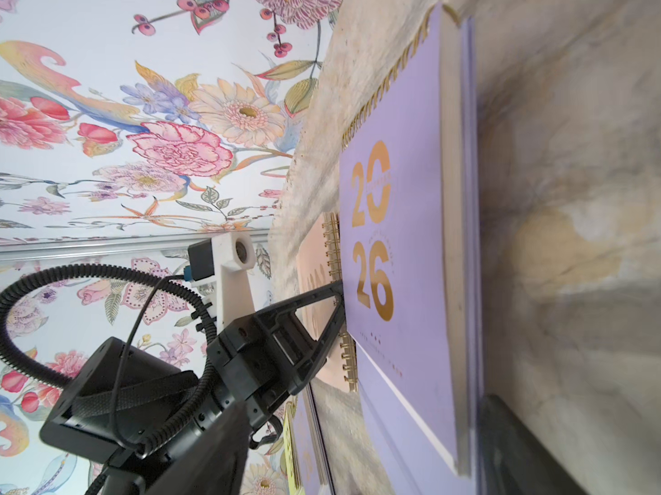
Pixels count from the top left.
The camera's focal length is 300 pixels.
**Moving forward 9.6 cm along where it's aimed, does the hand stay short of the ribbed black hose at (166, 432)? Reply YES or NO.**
NO

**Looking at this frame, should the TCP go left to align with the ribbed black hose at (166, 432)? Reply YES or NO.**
YES

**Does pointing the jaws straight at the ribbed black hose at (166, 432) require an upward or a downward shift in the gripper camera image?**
down

